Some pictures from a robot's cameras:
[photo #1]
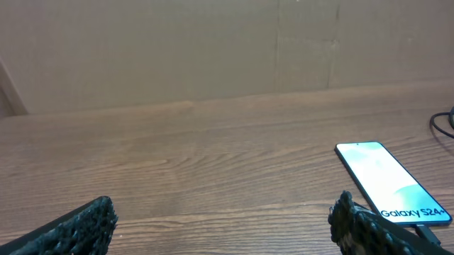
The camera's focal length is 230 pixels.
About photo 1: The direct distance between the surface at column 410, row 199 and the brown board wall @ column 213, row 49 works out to 48.0cm.
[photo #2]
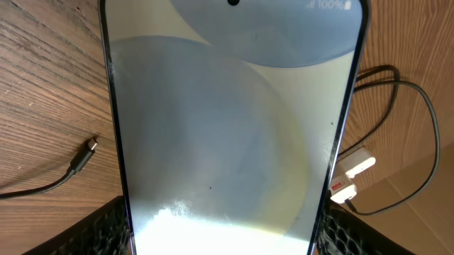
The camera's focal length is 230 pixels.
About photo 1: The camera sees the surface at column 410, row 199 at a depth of 28.2cm.
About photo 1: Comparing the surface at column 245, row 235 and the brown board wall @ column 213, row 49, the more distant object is the brown board wall @ column 213, row 49.
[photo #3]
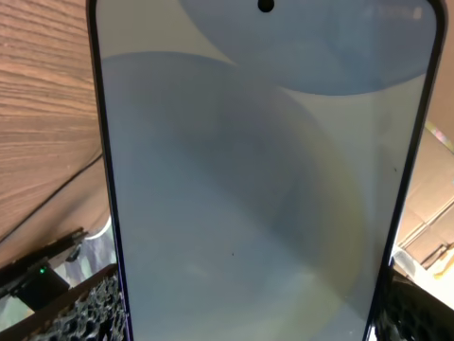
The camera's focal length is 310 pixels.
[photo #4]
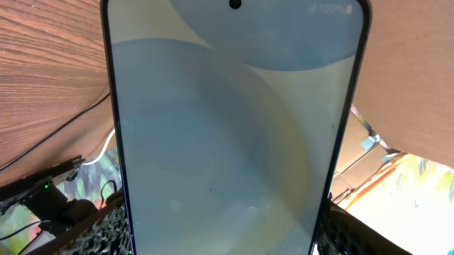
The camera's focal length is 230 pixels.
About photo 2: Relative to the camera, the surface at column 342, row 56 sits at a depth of 6.5cm.
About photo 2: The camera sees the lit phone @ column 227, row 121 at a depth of 7.4cm.
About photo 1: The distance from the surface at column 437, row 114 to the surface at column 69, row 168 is 71.5cm.
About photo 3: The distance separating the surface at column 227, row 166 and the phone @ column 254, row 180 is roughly 0.8cm.
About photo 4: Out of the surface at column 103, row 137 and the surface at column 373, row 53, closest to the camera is the surface at column 373, row 53.
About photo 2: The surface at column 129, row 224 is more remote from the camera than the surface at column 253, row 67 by 2.1cm.
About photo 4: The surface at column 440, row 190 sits 99.3cm from the camera.
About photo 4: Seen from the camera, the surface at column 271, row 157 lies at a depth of 7.8cm.
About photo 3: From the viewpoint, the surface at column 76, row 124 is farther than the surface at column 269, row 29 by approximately 31.6cm.
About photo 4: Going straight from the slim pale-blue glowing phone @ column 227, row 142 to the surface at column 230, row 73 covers 2.2cm.
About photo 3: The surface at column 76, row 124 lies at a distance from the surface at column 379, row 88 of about 38.0cm.
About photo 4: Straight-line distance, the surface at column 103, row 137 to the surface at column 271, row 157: 69.4cm.
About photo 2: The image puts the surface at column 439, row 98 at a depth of 37.2cm.
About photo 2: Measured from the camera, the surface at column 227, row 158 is 7.8cm away.
